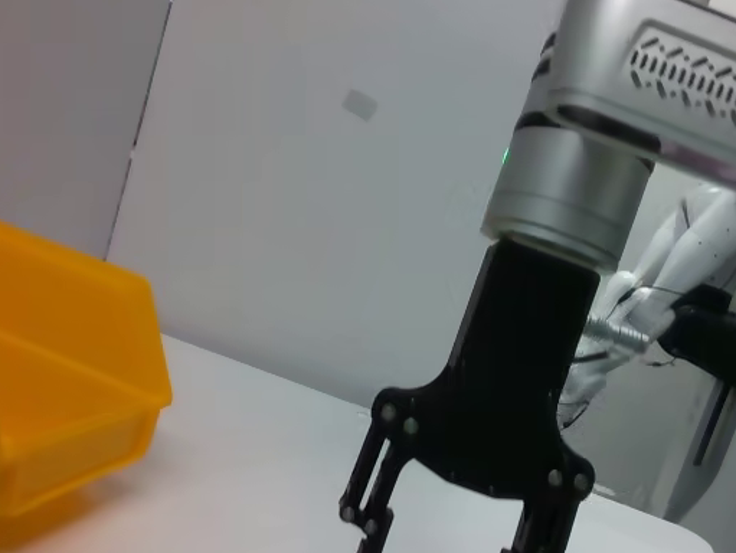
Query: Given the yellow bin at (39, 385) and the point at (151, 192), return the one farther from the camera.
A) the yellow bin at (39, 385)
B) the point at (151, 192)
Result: B) the point at (151, 192)
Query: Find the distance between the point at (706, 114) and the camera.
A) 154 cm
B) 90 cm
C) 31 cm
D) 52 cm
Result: C) 31 cm
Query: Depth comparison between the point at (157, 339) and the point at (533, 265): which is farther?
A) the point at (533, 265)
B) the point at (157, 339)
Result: B) the point at (157, 339)
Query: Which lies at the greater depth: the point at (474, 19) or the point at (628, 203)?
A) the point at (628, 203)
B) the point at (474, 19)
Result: B) the point at (474, 19)
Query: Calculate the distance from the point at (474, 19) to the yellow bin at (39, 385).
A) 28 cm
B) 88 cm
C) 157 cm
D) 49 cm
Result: D) 49 cm
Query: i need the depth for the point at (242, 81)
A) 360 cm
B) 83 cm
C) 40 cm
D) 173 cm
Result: B) 83 cm
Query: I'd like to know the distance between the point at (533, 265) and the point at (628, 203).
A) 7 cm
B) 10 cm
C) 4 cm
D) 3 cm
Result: C) 4 cm
